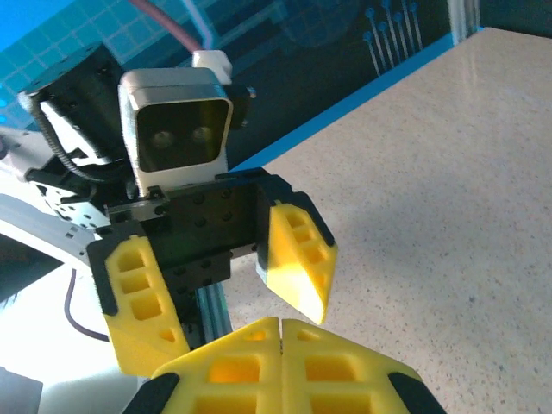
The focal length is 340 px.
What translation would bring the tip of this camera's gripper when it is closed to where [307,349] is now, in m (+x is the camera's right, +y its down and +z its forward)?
(0.005, -0.005, -0.021)

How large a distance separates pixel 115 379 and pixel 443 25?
954 millimetres

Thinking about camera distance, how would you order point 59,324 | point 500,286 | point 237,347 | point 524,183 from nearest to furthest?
point 237,347 < point 500,286 < point 524,183 < point 59,324

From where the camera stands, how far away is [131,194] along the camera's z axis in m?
0.241

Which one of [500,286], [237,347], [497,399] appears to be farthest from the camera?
[500,286]

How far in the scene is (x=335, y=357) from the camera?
0.232 feet

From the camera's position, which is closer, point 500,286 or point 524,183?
point 500,286

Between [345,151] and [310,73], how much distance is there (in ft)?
0.699

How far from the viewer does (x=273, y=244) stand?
18.9cm

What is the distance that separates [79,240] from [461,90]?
65.4 cm

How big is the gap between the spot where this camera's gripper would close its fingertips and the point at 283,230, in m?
0.085

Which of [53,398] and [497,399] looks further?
[53,398]

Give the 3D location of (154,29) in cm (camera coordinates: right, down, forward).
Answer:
(-21.7, -32.0, 59.3)

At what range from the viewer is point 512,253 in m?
0.379

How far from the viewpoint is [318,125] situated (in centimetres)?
75.3

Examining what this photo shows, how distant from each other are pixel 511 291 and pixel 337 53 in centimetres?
57.0

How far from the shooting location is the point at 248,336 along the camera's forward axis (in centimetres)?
7.9

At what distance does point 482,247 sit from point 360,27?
0.529 m

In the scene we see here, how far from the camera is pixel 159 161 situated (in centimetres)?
16.2

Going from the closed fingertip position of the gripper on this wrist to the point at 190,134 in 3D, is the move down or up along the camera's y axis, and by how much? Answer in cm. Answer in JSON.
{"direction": "up", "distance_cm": 6.9}

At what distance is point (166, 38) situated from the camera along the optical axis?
1.990 ft

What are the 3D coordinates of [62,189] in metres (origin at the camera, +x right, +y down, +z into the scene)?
(-0.169, -0.017, 0.264)

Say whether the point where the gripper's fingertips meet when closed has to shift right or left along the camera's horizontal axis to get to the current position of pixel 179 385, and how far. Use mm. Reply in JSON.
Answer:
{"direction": "left", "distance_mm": 19}

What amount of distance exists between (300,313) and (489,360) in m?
0.217

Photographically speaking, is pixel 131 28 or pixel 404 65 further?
pixel 404 65

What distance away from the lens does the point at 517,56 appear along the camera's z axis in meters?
0.591

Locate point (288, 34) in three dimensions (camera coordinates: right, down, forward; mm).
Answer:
(22, -350, 668)
